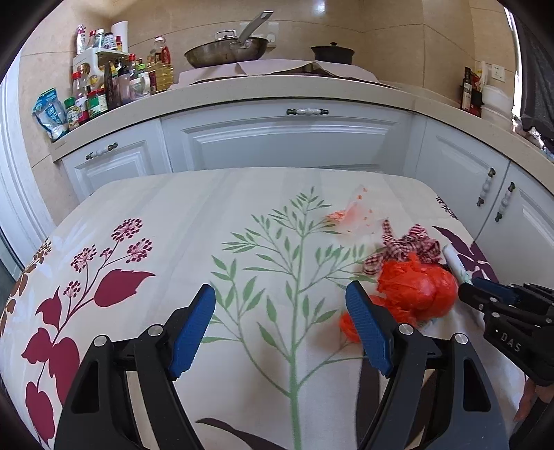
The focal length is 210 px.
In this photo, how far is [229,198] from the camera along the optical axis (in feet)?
1.00

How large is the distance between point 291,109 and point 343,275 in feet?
1.56

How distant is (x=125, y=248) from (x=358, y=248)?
288mm

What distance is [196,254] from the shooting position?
21.5 cm

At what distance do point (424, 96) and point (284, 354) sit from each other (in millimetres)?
962

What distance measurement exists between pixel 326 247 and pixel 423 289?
11.6 cm

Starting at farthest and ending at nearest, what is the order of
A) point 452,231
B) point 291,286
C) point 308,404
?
1. point 452,231
2. point 291,286
3. point 308,404

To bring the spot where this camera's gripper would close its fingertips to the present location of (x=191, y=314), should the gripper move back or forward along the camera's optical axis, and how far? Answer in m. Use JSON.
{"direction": "back", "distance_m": 0.043}

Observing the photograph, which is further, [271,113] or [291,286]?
[271,113]

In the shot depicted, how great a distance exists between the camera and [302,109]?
19.61 inches

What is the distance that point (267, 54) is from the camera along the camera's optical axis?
78.5 cm

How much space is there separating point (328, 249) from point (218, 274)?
114 millimetres

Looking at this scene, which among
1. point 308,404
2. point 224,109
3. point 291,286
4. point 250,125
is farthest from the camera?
point 250,125

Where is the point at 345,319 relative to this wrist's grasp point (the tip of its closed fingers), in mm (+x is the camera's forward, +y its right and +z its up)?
(7, 47, -27)

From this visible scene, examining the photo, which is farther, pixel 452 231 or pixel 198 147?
pixel 198 147

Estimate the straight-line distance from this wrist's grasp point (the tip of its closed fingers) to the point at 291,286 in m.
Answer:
0.06

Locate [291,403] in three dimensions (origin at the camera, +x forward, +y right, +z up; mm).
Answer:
(107, 8, -114)

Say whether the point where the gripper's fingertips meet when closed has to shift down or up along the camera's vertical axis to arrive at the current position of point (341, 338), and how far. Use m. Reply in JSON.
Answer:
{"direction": "down", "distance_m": 0.047}

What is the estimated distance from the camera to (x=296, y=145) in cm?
58.1

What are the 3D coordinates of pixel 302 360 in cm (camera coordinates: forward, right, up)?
(13.2, 1.6, -9.2)

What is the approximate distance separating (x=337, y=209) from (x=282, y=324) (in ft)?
0.57

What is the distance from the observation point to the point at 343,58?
0.62m

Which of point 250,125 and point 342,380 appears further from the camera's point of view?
point 250,125

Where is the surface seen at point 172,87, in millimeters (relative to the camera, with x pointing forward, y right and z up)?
(440, -304, 412)

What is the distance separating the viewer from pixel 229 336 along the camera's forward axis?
147 mm

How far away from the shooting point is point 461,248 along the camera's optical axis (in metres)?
0.21

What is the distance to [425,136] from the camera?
1.834ft
